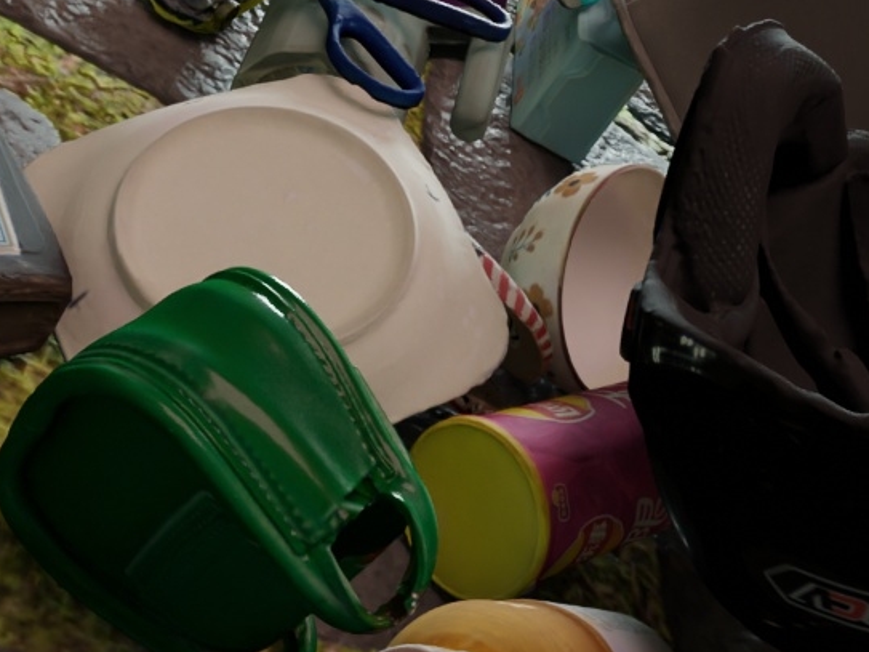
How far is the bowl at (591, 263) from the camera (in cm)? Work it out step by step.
Edges: (613, 164), (568, 389)
Physical size ≈ 10.9 cm
Size in pixels = sqrt((613 - 568)^2 + (389 - 164)^2) = 229 px
Focal length ≈ 1470 px
Depth = focal length * physical size / size in pixels = 1470 * 10.9 / 229 = 70.0 cm
